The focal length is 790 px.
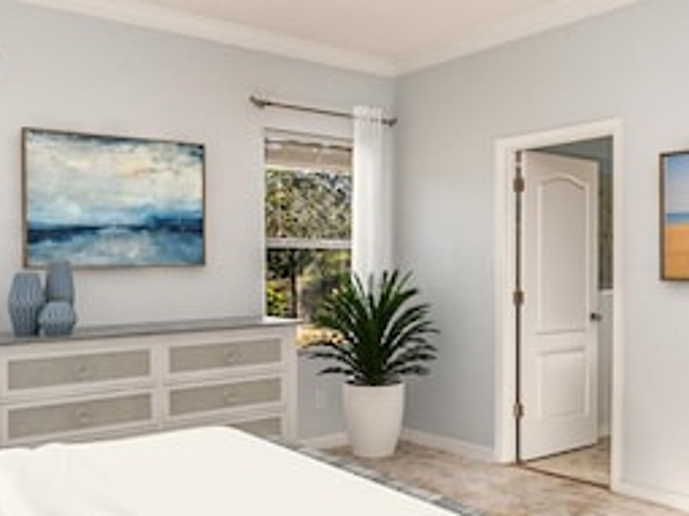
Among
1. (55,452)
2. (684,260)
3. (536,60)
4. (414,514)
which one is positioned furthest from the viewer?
(536,60)

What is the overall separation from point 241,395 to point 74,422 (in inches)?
35.3

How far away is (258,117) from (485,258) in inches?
66.2

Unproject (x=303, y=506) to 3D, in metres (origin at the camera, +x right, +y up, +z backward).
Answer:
(-0.11, -0.68, -2.12)

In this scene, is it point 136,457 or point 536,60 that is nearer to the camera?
point 136,457

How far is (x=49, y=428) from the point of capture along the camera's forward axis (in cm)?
389

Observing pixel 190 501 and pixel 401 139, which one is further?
pixel 401 139

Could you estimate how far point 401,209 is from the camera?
5.68 meters

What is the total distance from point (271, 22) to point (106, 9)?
3.02 feet

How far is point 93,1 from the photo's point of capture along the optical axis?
4486 mm

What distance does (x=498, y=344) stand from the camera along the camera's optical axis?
16.1 ft

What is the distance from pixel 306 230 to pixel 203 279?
33.5 inches

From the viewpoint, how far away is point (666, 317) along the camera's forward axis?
391 centimetres

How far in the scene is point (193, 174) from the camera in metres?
4.82

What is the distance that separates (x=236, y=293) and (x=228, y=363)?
26.7 inches

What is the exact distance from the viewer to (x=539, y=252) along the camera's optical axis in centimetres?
498

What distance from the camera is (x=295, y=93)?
5310mm

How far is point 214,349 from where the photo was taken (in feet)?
14.4

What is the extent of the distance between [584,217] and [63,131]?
323cm

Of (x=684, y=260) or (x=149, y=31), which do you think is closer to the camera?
(x=684, y=260)

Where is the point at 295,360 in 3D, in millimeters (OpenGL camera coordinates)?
(-275, -616, -4700)

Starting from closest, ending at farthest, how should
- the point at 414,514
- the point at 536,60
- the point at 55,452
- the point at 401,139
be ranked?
the point at 414,514 → the point at 55,452 → the point at 536,60 → the point at 401,139

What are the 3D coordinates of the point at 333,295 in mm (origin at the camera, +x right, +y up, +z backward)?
(-58, -264, -5322)
